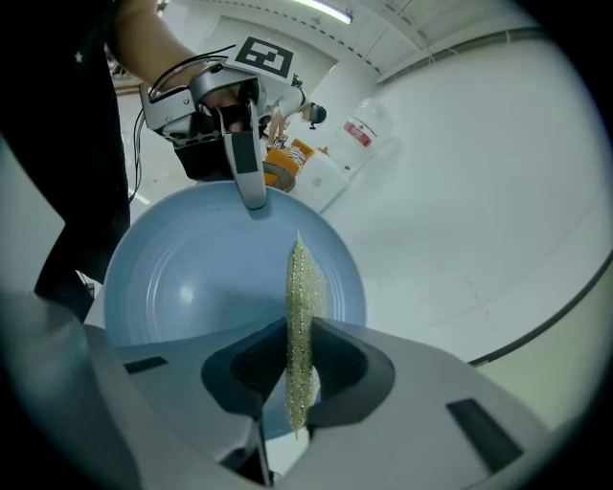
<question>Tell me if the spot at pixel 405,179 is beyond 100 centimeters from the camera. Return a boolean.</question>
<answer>False</answer>
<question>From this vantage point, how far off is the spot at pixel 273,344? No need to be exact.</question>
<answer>8 centimeters</answer>
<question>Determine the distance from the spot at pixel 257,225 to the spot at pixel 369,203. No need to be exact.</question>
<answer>64 centimeters</answer>
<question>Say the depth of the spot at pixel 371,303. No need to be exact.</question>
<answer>35 centimeters</answer>
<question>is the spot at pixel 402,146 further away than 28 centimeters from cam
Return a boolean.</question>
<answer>True</answer>
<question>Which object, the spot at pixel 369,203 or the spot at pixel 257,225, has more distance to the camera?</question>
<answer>The spot at pixel 369,203</answer>
